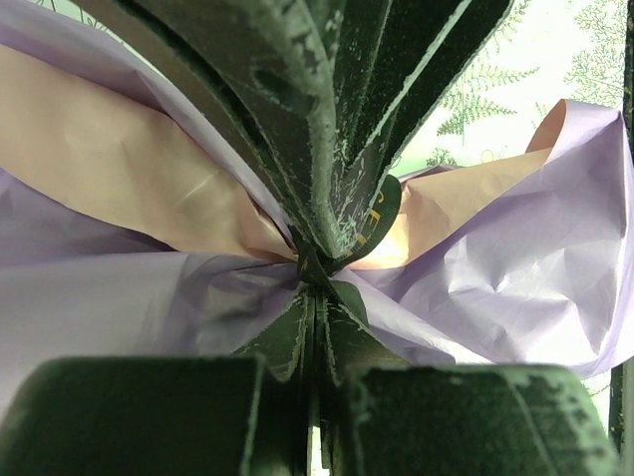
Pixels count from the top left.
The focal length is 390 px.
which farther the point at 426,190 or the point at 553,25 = the point at 553,25
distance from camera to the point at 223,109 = 0.061 m
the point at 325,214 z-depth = 0.089 m
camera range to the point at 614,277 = 0.140 m
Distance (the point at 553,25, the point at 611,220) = 0.136 m
